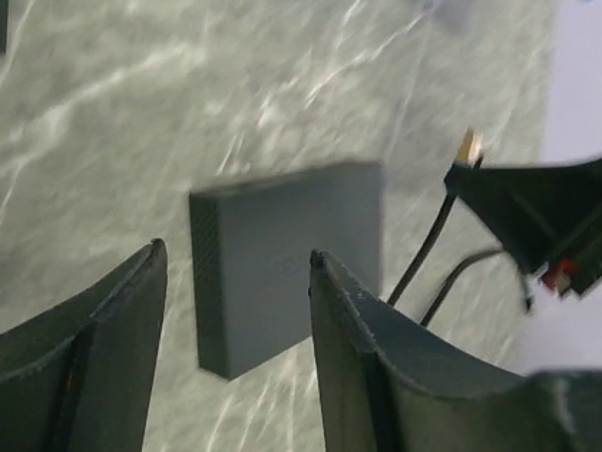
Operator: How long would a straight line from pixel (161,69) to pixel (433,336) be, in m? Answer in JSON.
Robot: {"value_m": 0.216}
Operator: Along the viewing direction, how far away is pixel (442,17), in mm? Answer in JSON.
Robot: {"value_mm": 499}
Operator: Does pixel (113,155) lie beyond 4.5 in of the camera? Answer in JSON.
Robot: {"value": true}
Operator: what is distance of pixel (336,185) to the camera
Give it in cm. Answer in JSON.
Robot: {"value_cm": 35.5}
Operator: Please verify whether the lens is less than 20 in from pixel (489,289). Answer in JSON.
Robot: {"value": false}
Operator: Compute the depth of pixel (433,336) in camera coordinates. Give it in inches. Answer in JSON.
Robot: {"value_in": 3.7}
